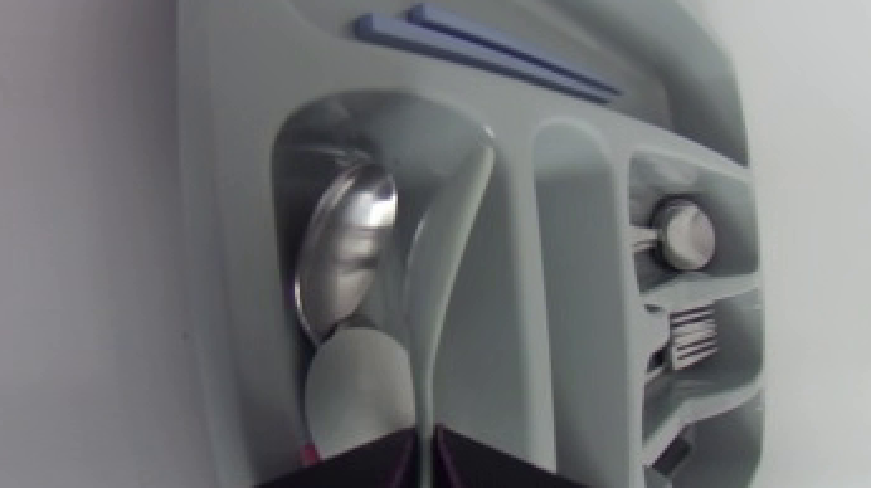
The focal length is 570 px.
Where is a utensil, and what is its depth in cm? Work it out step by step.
Location: (351, 217)
Edge pixels: (307, 334), (376, 161)
Size in the image = sqrt((376 - 307)^2 + (334 - 161)^2) = 186 px
Actual size: about 3.7 cm
Depth = focal length * actual size / size in the image = 570 * 3.7 / 186 = 11.3 cm
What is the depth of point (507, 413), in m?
0.129
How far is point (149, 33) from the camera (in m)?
0.100
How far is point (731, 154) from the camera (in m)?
0.325
